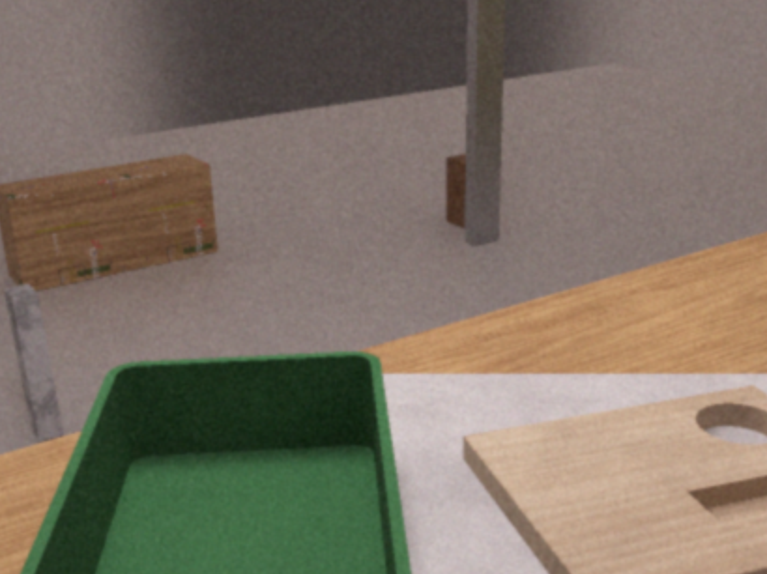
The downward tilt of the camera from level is 21°.
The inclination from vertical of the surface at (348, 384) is 0°.
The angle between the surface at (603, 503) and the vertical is 90°.
